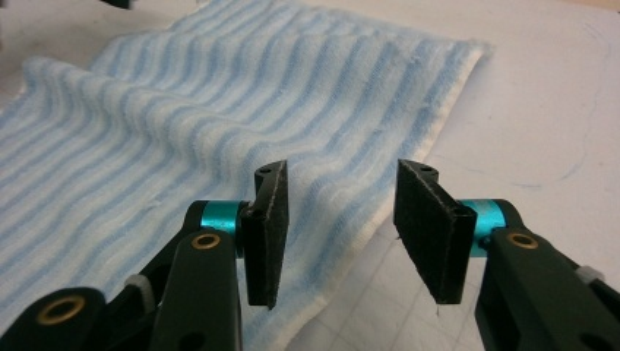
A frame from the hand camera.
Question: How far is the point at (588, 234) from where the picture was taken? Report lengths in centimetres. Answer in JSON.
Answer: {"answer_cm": 14.1}

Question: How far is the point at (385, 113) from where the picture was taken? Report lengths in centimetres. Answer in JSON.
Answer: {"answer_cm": 19.7}

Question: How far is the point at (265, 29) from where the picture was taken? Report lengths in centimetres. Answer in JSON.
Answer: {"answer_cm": 26.5}

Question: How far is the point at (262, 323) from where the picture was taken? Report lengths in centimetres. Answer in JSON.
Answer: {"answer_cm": 13.0}

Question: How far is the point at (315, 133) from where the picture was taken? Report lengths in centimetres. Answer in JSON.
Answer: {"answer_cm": 19.2}

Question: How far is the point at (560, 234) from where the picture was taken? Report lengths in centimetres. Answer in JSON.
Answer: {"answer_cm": 14.2}

